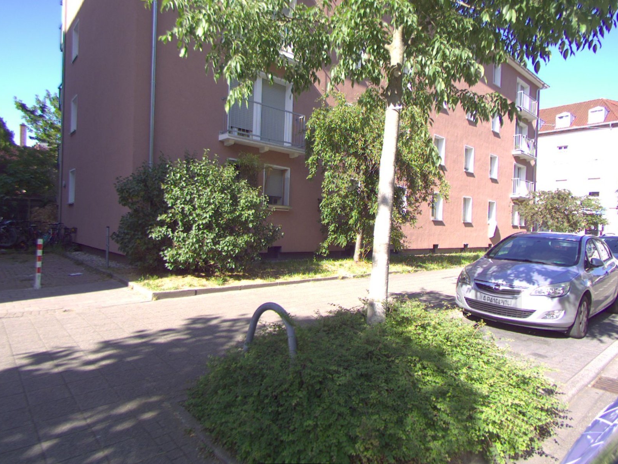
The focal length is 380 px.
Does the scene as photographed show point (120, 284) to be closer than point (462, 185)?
Yes

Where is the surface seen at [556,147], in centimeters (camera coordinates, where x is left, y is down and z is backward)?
(-2627, -863, -4135)

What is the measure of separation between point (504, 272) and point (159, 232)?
645cm

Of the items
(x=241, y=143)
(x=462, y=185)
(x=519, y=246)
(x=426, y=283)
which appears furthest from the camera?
(x=462, y=185)

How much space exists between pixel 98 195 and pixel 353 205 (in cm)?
806

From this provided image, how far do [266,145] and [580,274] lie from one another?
8831 millimetres

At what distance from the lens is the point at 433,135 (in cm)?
382

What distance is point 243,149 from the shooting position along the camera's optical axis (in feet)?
38.5

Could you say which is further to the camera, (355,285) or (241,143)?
(241,143)

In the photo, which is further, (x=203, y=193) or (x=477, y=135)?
(x=477, y=135)

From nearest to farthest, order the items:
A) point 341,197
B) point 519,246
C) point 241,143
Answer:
point 519,246 < point 241,143 < point 341,197

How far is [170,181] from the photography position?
8473 mm

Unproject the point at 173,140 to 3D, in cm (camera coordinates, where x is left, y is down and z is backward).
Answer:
(366, -237, -1024)

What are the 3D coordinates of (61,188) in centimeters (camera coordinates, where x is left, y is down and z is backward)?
(1085, -181, -1656)

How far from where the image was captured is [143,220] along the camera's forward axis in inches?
324

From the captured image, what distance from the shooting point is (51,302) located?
245 inches

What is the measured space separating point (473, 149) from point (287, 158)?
13.9 meters

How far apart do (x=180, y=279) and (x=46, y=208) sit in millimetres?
13585

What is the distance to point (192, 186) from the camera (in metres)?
8.27

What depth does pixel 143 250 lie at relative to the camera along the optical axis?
8745mm

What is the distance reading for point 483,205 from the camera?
22.9m

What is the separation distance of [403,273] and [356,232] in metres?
2.18

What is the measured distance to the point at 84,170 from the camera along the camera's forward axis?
1351 centimetres
